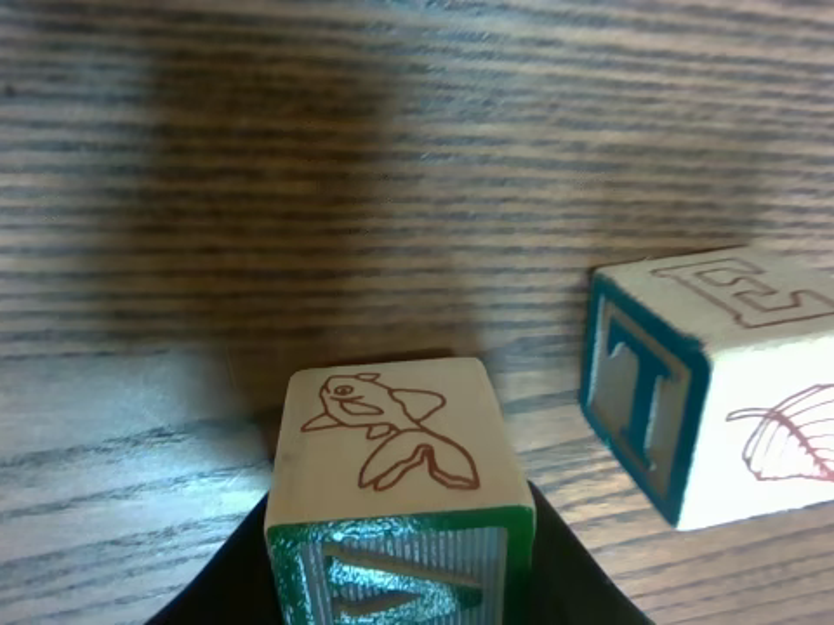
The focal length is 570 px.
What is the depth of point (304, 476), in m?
0.068
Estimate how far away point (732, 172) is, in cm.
9.0
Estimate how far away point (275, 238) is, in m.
0.081
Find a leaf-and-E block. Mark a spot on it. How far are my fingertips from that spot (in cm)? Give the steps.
Where the fingertips would meet: pixel (388, 513), depth ≈ 9.5 cm
Leaf-and-E block: pixel (753, 358), depth ≈ 6.7 cm
Forward = object depth - fingertip depth = 6.7 - 9.5 = -2.8 cm
Right of the fingertips ≈ 4.4 cm
Down from the fingertips ≈ -2.8 cm
Total distance = √(forward² + right² + down²) = √((-2.8)² + 4.4² + (-2.8)²) = 5.9 cm
